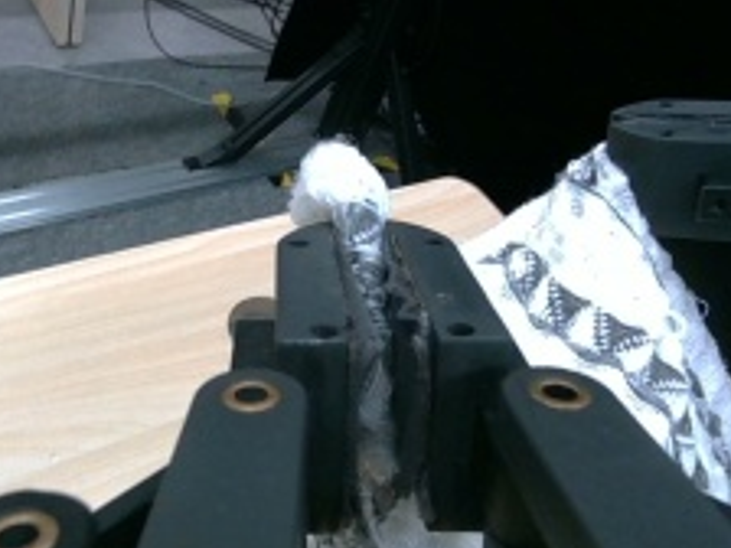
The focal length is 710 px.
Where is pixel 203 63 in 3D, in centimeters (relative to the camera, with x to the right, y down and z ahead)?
(-40.2, -52.4, 170.9)

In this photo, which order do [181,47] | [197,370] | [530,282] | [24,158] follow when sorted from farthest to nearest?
[181,47] > [24,158] > [197,370] > [530,282]

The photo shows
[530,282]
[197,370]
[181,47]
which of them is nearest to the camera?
[530,282]

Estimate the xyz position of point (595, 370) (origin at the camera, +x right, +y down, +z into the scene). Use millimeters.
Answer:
(30, 13, 97)

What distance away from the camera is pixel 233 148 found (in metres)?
1.442

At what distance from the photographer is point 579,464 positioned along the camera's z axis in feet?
0.200

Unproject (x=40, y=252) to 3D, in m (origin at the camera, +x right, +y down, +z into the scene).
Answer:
(-0.571, -0.036, 1.199)

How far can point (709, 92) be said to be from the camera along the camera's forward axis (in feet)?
3.316

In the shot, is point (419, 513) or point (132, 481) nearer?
point (419, 513)

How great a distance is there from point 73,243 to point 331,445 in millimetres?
1278

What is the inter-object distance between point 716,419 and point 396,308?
4.4 cm

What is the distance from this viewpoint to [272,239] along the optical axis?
48.7 cm

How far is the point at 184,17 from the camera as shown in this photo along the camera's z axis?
1.819 metres

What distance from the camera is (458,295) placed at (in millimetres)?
86

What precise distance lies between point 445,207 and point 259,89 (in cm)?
125.4

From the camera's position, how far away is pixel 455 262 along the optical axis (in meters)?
0.093

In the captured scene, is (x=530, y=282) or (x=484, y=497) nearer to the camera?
(x=484, y=497)

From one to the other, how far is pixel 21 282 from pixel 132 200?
981 mm

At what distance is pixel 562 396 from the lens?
0.241 ft

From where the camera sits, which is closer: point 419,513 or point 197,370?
point 419,513

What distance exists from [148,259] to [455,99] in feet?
3.523

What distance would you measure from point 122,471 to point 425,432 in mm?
305

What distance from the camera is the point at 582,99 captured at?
1170 millimetres
